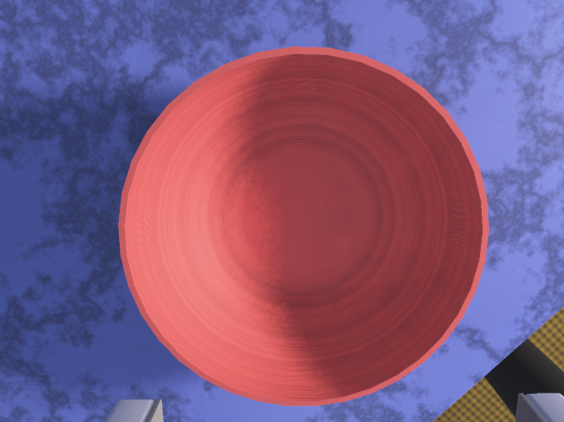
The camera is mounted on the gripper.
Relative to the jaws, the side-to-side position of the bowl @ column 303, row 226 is 0.3 centimetres left.
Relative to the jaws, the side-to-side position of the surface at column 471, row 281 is 8.0 centimetres right.
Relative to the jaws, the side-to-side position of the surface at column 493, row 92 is 10.6 centimetres right.
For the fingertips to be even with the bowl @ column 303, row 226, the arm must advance 19.8 centimetres.
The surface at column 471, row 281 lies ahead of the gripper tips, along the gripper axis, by 14.1 centimetres.
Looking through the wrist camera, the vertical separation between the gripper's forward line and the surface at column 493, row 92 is 7.8 centimetres up.
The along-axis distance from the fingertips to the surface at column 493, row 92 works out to 20.3 centimetres.
